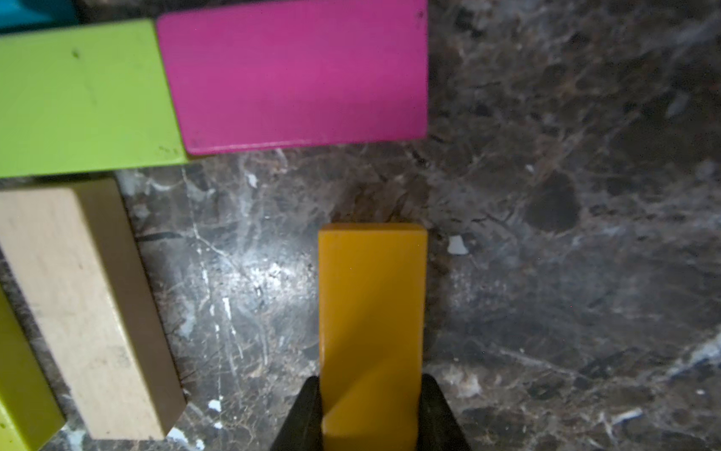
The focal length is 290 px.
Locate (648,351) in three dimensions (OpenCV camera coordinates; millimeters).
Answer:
(102, 41, 99)

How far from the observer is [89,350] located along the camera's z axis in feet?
0.321

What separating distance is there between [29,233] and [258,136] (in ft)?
0.249

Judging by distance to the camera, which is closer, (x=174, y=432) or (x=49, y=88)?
(x=49, y=88)

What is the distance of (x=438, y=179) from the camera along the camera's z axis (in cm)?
8.6

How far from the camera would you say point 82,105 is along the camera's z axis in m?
0.072

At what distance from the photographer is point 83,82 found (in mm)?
70

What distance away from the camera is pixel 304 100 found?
0.226ft

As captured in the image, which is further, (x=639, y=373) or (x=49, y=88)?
(x=639, y=373)

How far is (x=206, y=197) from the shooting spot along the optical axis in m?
0.092

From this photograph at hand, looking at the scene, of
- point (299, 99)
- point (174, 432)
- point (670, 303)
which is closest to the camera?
point (299, 99)

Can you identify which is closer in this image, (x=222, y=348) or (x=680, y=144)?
(x=680, y=144)

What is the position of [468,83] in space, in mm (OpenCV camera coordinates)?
(29, -36, 77)

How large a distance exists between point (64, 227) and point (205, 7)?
70mm

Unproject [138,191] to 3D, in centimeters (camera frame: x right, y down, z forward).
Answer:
(-7.2, -1.0, 9.3)

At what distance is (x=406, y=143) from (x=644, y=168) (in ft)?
0.225

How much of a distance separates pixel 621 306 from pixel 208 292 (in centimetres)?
14.3

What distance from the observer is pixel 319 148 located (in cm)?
8.5

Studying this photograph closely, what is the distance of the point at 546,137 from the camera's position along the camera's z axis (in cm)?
8.0

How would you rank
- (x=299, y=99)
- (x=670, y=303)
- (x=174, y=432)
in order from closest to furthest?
(x=299, y=99) < (x=670, y=303) < (x=174, y=432)

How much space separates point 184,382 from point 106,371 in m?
0.027

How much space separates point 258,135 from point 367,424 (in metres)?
0.077

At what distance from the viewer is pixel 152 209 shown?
9.5 centimetres
